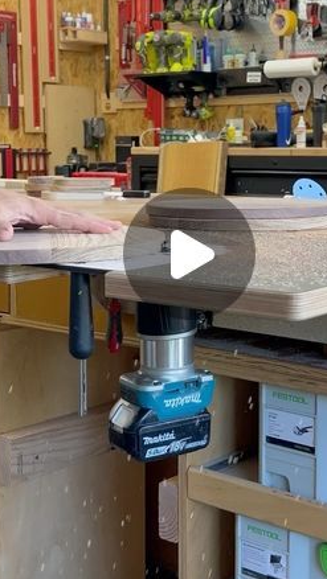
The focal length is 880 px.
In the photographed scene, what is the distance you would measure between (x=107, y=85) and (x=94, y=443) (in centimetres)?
462

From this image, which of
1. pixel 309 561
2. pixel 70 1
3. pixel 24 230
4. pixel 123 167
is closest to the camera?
pixel 24 230

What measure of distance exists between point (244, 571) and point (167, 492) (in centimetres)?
76

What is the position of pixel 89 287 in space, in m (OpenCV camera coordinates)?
(-0.09, 0.00, 1.09)

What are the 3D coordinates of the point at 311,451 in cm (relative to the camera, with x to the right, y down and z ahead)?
(24, 26, 144)

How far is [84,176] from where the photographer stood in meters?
2.53

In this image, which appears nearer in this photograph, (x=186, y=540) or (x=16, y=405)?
(x=186, y=540)

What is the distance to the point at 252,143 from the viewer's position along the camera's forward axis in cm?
407

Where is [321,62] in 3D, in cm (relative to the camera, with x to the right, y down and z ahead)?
(84, -122, 463)

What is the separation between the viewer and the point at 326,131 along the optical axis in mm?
3778

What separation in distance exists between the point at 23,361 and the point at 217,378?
22.7 inches

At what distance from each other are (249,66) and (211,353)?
391cm

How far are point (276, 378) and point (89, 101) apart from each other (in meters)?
5.36

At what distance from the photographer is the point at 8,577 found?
2.04m

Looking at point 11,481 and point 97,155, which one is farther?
point 97,155

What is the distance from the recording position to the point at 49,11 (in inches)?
242

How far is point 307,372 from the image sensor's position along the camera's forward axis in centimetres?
140

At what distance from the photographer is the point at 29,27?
19.9 feet

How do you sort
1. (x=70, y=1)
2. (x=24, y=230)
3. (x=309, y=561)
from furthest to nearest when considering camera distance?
(x=70, y=1) > (x=309, y=561) > (x=24, y=230)

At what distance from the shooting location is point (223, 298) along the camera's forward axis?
75 cm

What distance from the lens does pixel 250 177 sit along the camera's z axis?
331 centimetres

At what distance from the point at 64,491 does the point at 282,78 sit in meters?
3.42

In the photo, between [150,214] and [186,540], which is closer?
[150,214]
